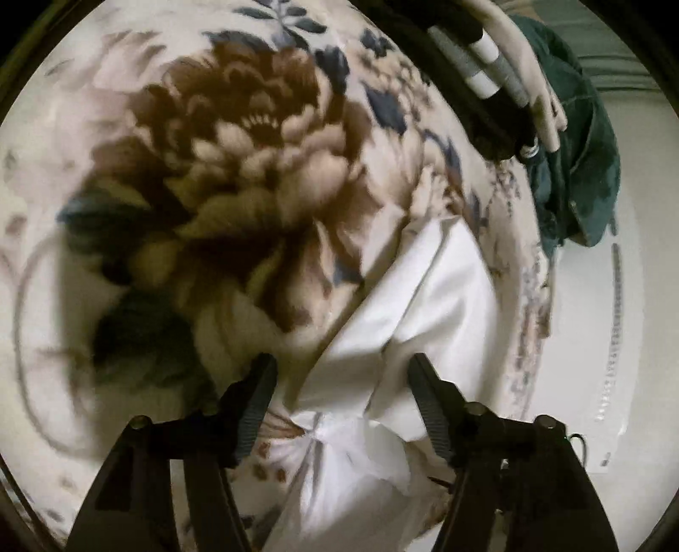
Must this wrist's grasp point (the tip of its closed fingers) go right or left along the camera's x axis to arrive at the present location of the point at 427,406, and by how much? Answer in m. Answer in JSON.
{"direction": "right", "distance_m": 0.037}

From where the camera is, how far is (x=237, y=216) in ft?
0.337

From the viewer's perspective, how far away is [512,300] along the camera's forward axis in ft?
1.250

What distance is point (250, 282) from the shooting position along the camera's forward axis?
109mm

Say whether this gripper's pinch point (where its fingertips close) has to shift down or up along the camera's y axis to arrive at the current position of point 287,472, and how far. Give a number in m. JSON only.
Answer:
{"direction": "down", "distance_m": 0.078}

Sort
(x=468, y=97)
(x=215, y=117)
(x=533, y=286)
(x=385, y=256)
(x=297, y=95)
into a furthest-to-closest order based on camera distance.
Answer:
(x=533, y=286) → (x=468, y=97) → (x=385, y=256) → (x=297, y=95) → (x=215, y=117)

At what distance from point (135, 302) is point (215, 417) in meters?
0.053

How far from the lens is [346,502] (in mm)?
151

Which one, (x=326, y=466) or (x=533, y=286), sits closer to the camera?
(x=326, y=466)

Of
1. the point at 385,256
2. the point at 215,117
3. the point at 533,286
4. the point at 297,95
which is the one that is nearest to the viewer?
the point at 215,117

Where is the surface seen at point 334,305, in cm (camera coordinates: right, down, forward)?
(-0.4, 1.1, 14.0)

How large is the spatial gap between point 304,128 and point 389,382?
0.481 feet

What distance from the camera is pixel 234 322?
0.344 feet

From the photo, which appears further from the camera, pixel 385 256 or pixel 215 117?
pixel 385 256

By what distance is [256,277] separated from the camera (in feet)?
0.363

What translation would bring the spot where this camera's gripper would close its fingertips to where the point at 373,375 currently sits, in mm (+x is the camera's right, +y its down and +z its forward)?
(18, 15, 7)

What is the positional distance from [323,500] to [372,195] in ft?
0.692

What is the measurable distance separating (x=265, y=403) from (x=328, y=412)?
4.4 cm

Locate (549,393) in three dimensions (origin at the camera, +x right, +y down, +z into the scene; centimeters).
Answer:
(72.7, 37.6, 62.7)

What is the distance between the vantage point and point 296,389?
4.98 inches

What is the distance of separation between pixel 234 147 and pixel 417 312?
0.131 metres

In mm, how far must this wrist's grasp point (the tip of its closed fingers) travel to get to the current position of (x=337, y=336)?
9

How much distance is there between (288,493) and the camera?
0.408ft

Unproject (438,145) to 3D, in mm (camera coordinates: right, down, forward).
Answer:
(96, -139, 216)

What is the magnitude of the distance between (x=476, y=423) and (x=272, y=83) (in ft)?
0.590

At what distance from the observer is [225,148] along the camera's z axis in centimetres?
9.5

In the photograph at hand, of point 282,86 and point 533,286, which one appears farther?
point 533,286
